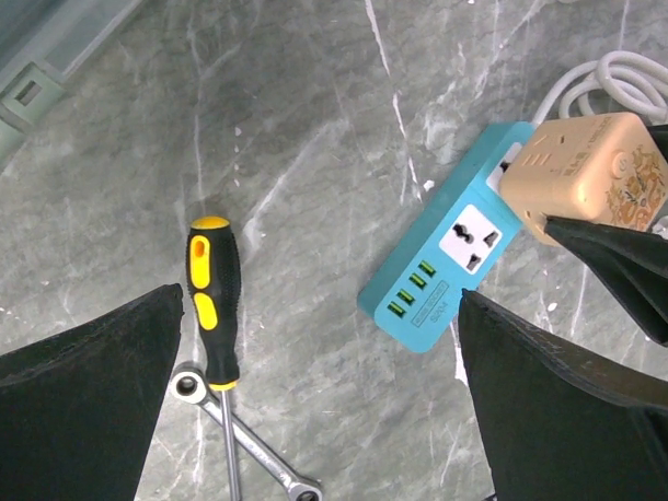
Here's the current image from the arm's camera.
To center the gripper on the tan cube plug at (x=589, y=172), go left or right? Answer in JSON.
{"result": "right"}

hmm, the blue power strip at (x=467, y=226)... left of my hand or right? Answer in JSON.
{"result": "right"}

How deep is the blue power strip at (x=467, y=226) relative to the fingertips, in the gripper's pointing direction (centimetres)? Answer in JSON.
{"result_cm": 11.3}

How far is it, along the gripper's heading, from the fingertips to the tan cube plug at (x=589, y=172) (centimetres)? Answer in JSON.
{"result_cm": 8.6}

